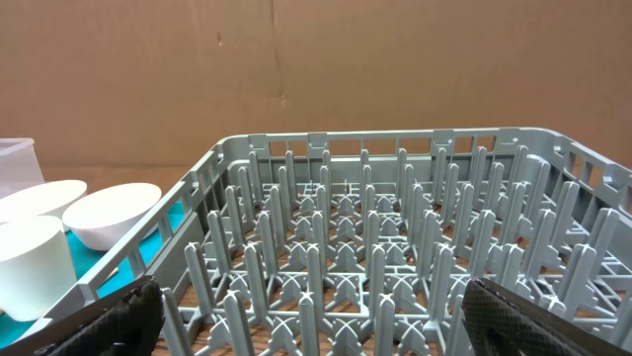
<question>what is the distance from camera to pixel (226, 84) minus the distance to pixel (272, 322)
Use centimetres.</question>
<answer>Approx. 29.1 centimetres</answer>
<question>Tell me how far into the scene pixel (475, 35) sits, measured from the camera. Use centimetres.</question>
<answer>Approx. 49.3 centimetres</answer>
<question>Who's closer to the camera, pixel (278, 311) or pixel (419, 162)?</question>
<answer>Pixel (278, 311)</answer>
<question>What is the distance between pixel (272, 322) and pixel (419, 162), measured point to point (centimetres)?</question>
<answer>Approx. 31.5 centimetres</answer>
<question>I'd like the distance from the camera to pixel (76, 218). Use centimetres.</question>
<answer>Approx. 42.0 centimetres</answer>
